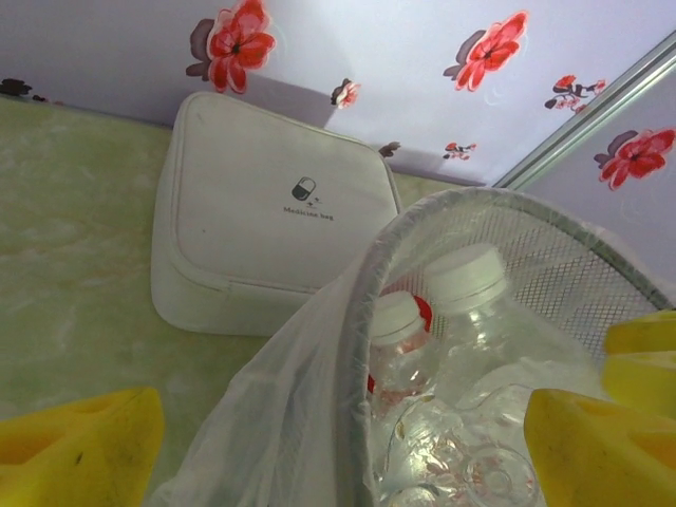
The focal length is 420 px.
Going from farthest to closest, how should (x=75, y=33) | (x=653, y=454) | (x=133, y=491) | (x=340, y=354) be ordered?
(x=75, y=33)
(x=340, y=354)
(x=133, y=491)
(x=653, y=454)

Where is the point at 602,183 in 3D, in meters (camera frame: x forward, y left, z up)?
(0.709, -0.456, 0.121)

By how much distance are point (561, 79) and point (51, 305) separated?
726 mm

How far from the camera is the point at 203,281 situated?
0.319 meters

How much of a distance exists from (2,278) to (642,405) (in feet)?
1.383

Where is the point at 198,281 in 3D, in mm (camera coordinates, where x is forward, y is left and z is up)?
(319, 108, -22)

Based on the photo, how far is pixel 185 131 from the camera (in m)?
0.382

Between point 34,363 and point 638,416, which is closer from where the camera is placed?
point 638,416

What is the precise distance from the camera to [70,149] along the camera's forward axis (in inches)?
16.43

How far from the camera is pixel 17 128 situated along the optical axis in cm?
40.2

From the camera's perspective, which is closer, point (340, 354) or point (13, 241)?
point (340, 354)

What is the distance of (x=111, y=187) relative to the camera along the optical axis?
16.48 inches

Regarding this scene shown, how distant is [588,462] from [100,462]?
0.291 ft

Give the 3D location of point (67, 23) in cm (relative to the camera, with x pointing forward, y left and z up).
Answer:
(39.5, 26.0, 22.0)

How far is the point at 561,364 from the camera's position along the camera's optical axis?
228 mm

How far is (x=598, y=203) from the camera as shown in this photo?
715 millimetres

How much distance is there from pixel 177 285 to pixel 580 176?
2.353 feet

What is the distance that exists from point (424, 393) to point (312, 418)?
0.364 ft

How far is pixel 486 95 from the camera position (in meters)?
0.625

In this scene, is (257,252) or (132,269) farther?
(132,269)

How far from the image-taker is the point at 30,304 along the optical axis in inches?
12.95

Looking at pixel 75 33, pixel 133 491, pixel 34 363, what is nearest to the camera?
pixel 133 491

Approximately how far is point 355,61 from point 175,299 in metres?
0.363
